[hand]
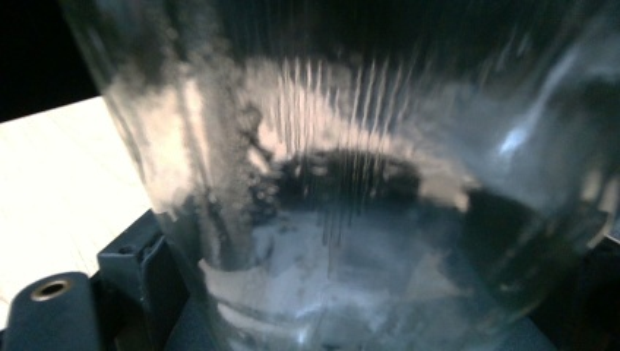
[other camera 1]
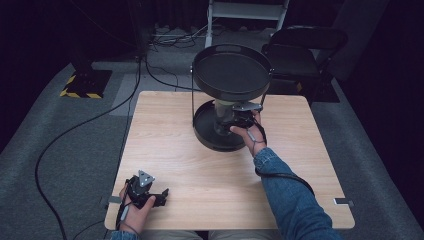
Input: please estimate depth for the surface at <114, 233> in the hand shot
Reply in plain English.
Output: About 22.9cm.
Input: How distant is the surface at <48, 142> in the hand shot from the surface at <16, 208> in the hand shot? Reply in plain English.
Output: Estimated: 8.5cm.
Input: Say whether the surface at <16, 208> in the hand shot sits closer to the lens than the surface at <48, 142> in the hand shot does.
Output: Yes
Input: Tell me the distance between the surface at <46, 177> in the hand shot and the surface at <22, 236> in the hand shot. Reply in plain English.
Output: 6.2cm
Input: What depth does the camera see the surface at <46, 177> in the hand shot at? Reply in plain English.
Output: It's 26.6cm away.
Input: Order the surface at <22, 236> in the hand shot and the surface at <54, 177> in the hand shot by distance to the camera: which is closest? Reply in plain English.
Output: The surface at <22, 236> in the hand shot is closer to the camera.
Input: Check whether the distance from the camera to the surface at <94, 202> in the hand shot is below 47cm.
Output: Yes
